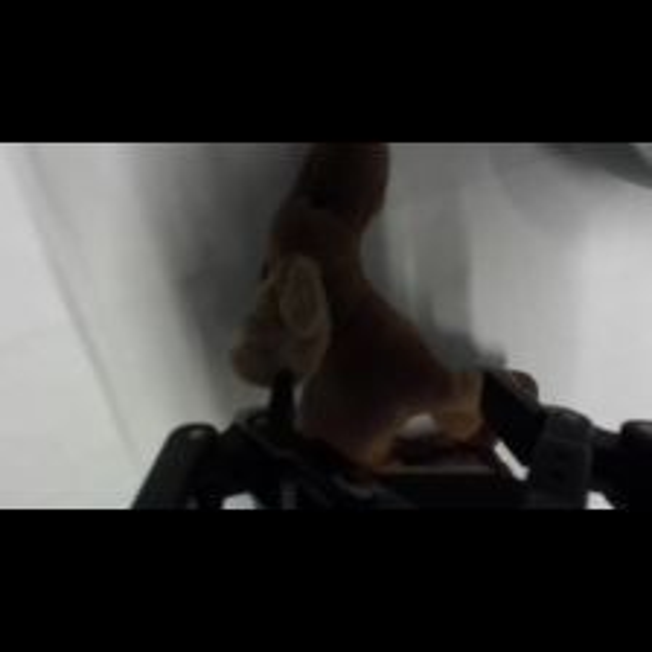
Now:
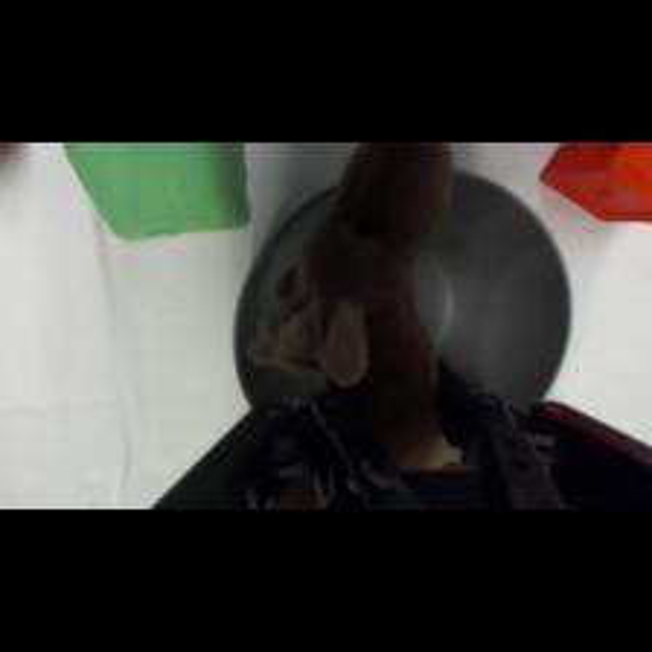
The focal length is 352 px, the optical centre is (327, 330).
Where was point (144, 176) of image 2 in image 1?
out of view
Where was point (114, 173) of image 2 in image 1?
out of view
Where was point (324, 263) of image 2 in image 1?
moved
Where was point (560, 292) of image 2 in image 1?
out of view
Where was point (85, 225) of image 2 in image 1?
out of view
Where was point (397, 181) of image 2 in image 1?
moved
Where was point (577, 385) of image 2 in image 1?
out of view
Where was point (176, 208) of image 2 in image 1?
out of view
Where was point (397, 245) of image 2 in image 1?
moved
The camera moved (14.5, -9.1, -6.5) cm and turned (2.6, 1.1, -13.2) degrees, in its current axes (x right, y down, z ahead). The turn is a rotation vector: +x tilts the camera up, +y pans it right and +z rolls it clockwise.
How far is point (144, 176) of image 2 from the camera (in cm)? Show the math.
Match in image 1: out of view, so can't triangulate
Depth: about 17.4 cm
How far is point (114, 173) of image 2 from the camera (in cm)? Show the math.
Match in image 1: out of view, so can't triangulate
Depth: about 17.3 cm
